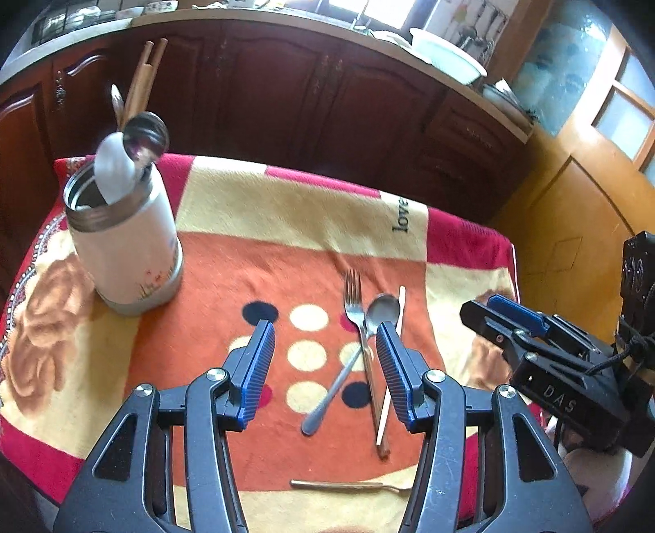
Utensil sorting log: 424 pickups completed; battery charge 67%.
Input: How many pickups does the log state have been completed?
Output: The log states that 424 pickups have been completed.
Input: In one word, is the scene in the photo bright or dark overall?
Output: Bright
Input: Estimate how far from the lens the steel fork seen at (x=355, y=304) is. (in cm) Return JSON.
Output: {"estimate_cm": 28.7}
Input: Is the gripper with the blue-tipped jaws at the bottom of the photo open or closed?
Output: The gripper is open.
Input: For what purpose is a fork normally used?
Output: A fork is normally used for picking up and eating food.
